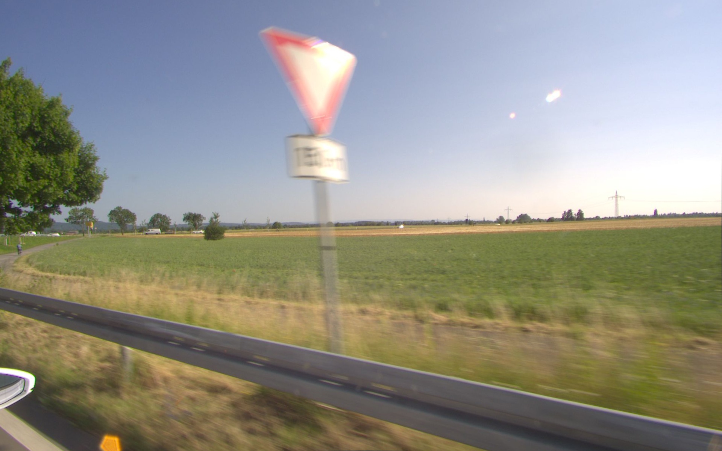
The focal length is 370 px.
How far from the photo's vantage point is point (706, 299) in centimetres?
1029

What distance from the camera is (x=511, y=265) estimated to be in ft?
63.3

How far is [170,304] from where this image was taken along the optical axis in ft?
21.1

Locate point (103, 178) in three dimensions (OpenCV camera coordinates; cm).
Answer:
(-1342, -268, 1922)

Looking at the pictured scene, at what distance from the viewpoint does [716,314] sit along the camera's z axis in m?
7.92

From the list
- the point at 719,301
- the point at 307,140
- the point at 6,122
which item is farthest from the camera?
the point at 6,122

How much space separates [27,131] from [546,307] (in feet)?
68.4

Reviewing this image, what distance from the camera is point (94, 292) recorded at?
24.9 ft

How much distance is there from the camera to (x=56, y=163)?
52.8 ft

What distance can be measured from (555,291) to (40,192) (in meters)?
24.0

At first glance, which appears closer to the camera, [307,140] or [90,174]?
[307,140]

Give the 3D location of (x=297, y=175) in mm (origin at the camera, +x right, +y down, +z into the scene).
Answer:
(-466, -395, 2683)

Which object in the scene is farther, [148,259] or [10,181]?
[148,259]

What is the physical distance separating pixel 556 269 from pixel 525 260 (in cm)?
502

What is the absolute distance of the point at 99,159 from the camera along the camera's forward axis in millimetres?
19119

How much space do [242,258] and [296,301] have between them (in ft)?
61.0

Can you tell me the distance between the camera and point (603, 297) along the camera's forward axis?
445 inches

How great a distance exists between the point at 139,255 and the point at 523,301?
38.0 meters

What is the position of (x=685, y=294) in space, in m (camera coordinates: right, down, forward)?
(9.43, 1.74, 10.74)

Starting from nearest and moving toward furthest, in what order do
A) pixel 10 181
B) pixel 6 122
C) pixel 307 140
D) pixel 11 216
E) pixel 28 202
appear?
1. pixel 307 140
2. pixel 10 181
3. pixel 6 122
4. pixel 28 202
5. pixel 11 216

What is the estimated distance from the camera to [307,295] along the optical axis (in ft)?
44.9

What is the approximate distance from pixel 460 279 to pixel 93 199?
19.0m

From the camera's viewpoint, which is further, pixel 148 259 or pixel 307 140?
pixel 148 259
